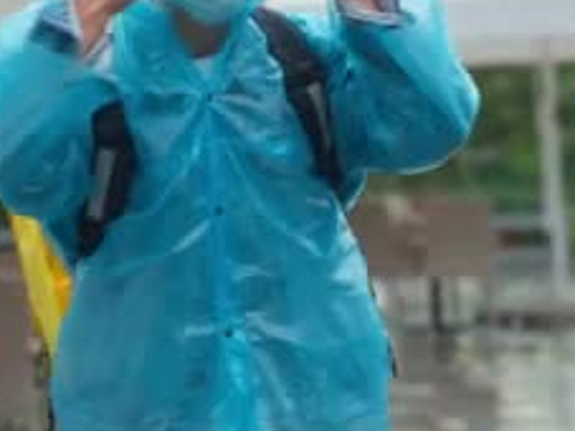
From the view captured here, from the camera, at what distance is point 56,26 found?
3336mm

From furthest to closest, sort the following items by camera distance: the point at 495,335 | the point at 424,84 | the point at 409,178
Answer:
the point at 409,178
the point at 495,335
the point at 424,84

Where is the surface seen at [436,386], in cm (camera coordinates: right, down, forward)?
(81, 93, 1277)

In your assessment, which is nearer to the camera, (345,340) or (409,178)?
(345,340)

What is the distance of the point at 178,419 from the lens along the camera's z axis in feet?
11.4

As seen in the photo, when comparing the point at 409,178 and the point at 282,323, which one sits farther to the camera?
the point at 409,178

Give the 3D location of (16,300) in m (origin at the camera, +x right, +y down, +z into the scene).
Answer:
(-1.01, 0.31, 8.69)

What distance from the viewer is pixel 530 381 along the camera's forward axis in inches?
504

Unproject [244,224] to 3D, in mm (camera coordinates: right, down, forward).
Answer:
(-64, 13, 3482)

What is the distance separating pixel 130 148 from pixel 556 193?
1265 centimetres

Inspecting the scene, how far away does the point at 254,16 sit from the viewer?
3.63 meters

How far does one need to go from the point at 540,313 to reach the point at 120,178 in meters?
12.9

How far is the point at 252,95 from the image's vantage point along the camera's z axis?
3.52 m

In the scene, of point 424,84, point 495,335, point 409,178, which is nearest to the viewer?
point 424,84

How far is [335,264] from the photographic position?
11.7ft

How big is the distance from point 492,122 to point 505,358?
1393 centimetres

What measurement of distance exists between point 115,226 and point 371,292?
1.47 ft

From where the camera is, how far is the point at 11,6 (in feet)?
33.9

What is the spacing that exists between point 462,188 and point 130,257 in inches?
930

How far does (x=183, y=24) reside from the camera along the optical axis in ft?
11.6

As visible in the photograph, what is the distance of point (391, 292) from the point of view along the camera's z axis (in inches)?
741

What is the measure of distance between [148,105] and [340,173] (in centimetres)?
32

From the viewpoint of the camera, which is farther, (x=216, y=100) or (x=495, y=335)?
(x=495, y=335)
